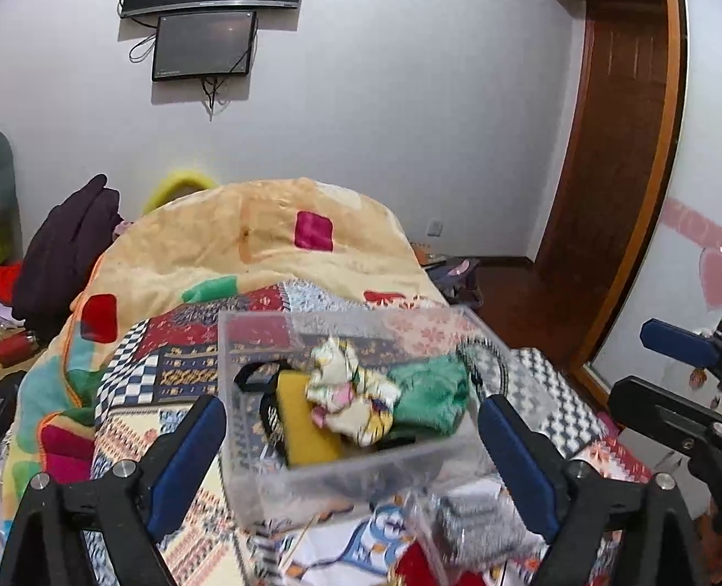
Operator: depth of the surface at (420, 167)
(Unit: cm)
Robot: 163.1 centimetres
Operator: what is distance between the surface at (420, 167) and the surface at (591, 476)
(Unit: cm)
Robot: 173.2 centimetres
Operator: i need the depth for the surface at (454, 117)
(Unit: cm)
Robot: 153.4 centimetres
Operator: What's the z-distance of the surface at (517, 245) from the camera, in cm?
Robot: 217.5 centimetres
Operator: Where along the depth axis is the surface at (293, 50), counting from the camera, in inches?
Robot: 44.5 inches
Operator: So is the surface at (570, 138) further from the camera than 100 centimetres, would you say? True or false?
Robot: true
